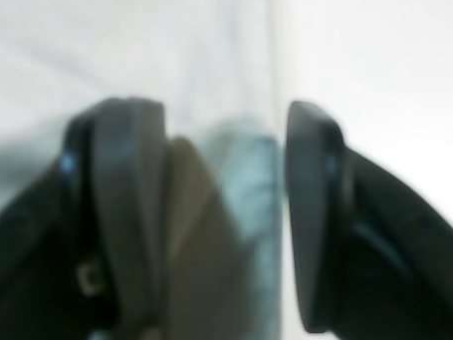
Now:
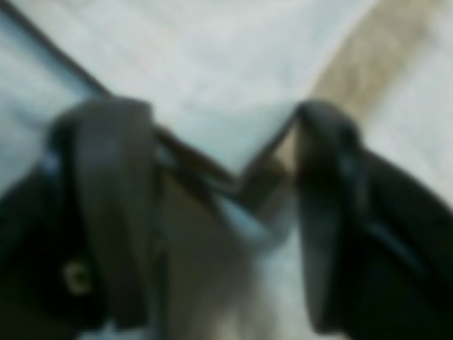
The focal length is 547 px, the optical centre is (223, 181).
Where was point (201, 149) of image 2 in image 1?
moved
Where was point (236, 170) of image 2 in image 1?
moved
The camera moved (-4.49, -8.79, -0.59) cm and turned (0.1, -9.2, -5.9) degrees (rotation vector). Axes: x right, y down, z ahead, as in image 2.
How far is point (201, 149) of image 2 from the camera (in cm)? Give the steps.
Same point in image 1: it moved, so can't triangulate
Depth by eye ≈ 11.0 cm
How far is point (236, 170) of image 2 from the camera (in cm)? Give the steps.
Same point in image 1: it moved, so can't triangulate
Depth by eye ≈ 10.9 cm
